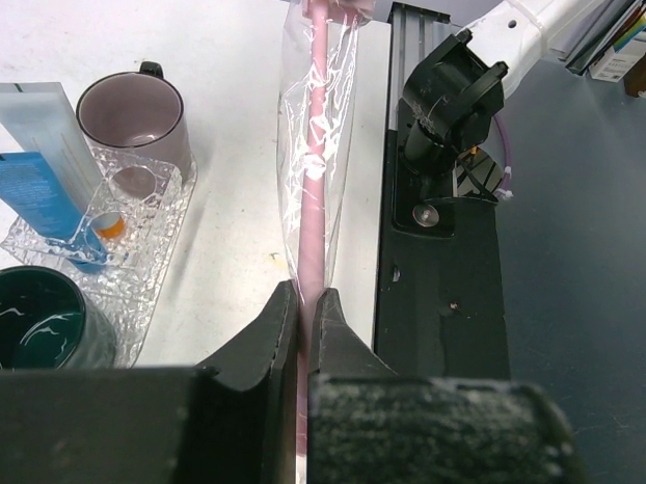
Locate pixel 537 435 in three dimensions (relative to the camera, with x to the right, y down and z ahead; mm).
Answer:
(16, 15, 30)

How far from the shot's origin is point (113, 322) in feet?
1.167

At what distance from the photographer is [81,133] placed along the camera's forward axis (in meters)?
0.283

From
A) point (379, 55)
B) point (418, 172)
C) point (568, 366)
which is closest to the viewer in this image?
point (568, 366)

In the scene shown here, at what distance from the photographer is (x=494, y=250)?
0.455 m

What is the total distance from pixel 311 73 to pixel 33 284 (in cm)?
26.3

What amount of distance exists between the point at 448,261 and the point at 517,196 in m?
0.142

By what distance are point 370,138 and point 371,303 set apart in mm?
214

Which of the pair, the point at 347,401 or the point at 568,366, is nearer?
the point at 347,401

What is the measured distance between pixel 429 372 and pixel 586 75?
1.826 ft

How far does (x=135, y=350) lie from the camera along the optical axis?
347 mm

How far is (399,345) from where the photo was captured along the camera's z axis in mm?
388

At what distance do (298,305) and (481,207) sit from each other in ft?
1.359

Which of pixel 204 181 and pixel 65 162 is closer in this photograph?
pixel 65 162

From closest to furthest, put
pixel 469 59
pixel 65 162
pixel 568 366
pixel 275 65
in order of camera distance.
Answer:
pixel 65 162 < pixel 469 59 < pixel 568 366 < pixel 275 65

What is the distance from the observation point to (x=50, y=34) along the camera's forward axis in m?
0.505

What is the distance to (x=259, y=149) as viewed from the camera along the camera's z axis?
47.0 centimetres

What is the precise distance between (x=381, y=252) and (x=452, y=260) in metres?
0.078

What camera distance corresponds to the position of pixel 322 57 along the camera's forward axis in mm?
159

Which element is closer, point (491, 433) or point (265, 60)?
point (491, 433)

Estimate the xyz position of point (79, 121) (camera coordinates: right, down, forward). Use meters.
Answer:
(-0.203, -0.101, 0.339)

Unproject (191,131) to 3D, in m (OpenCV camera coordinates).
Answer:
(-0.150, -0.126, 0.468)

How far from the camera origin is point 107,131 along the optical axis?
1.291 ft
